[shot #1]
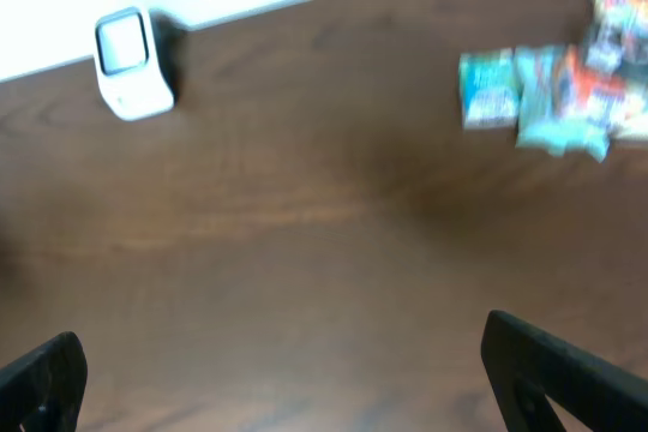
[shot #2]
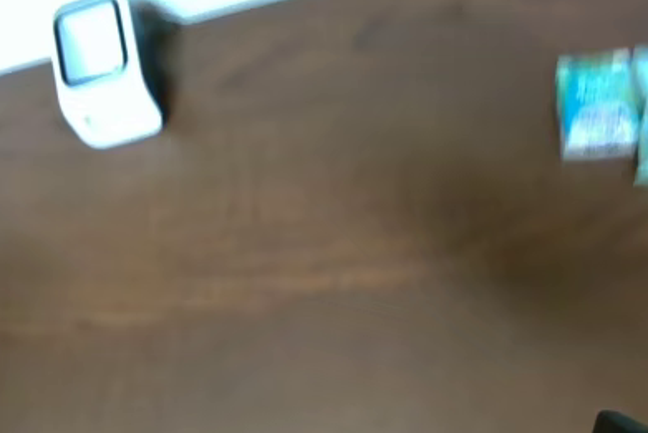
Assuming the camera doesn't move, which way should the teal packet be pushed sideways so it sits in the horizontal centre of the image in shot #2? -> Left.
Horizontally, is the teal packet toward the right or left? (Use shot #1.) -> Right.
